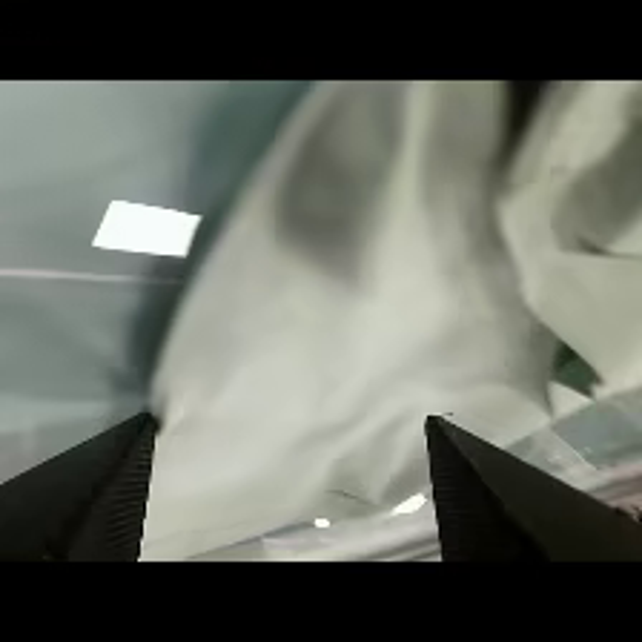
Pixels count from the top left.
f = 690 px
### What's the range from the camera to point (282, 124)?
13.3 centimeters.

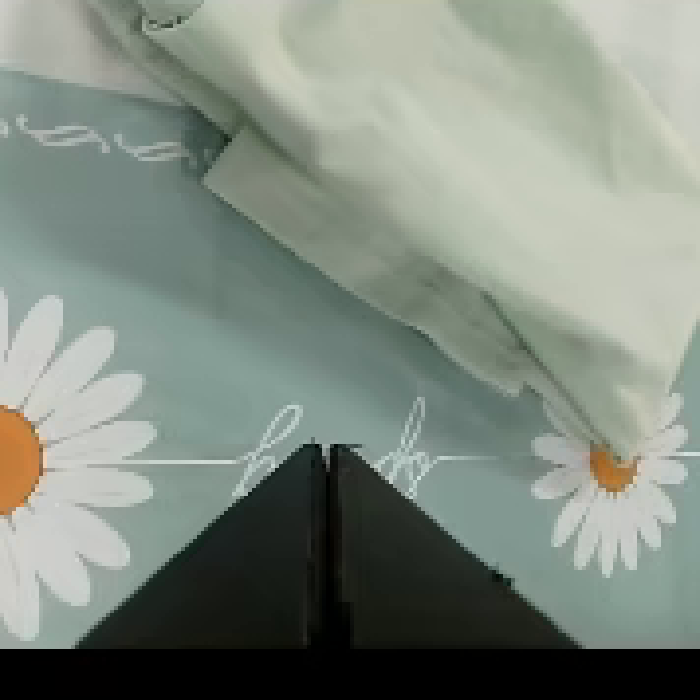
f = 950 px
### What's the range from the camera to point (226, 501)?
35.5 centimeters.

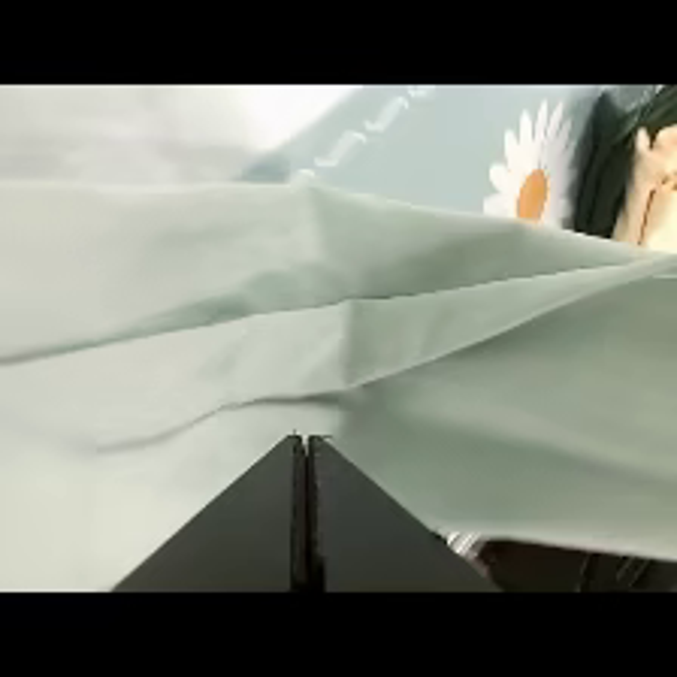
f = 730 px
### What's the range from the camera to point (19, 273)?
23.0 centimeters.

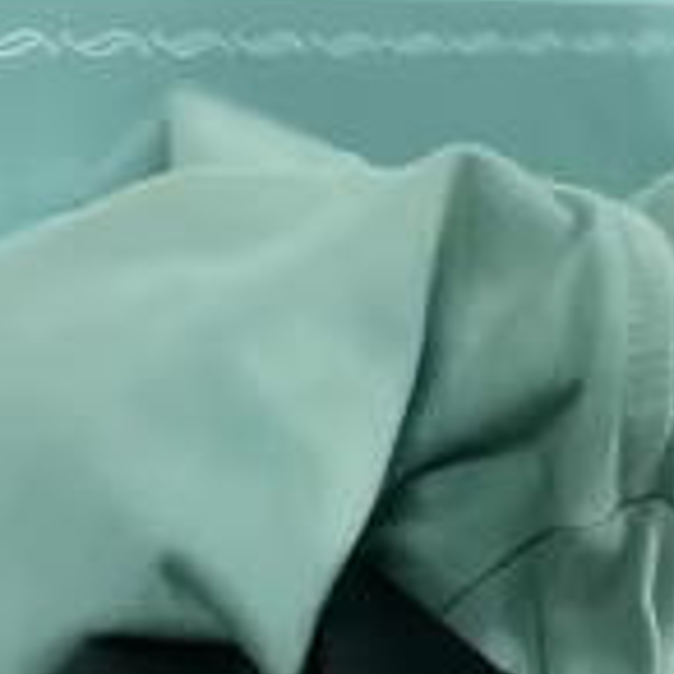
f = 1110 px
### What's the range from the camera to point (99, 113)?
40.7 centimeters.

